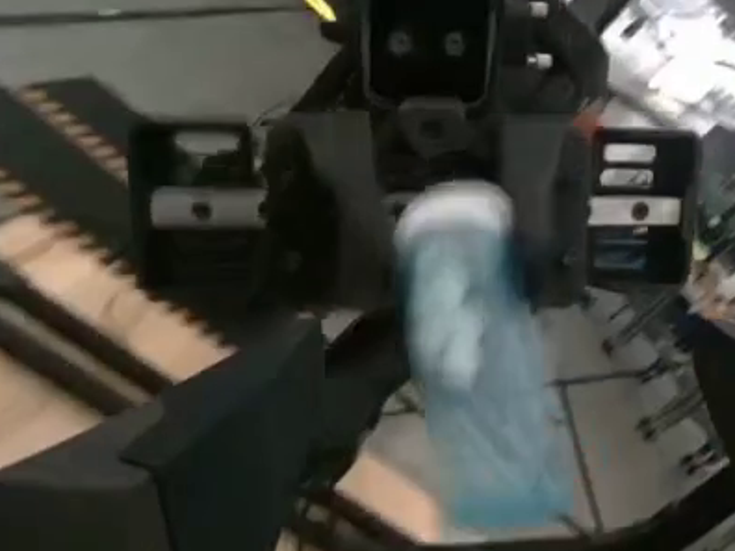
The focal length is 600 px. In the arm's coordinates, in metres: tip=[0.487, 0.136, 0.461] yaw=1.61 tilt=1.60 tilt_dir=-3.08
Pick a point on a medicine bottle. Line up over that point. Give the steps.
Medicine bottle: at (474, 375)
Going straight down, the gripper lands at: (444, 416)
Gap right in the picture: about 0.001 m
Gap up in the picture: about 0.010 m
Picture right, in the arm's axes = (cos(yaw), sin(yaw)) = (cos(1.61), sin(1.61)) = (-0.039, 0.999)
Picture up, in the arm's axes = (-sin(yaw), cos(yaw)) = (-0.999, -0.039)
Move = gap right * picture right + gap up * picture up = 0.001 * (-0.039, 0.999) + 0.010 * (-0.999, -0.039) = (-0.010, 0.001) m
Target = tip + move = (0.487, 0.136) + (-0.010, 0.001) = (0.477, 0.137) m
Length of the move = sqrt((-0.010)^2 + 0.001^2) = 0.010 m
Lined up before moving (within 0.02 m)? 0.010 < 0.02, so yes
